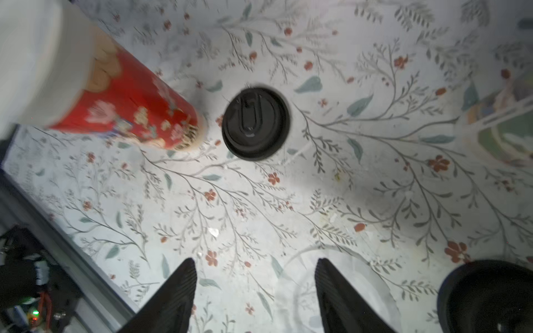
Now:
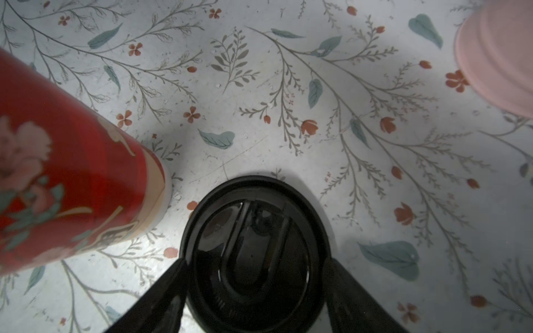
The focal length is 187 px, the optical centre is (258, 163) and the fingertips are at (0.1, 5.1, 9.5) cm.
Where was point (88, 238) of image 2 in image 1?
[185, 125]
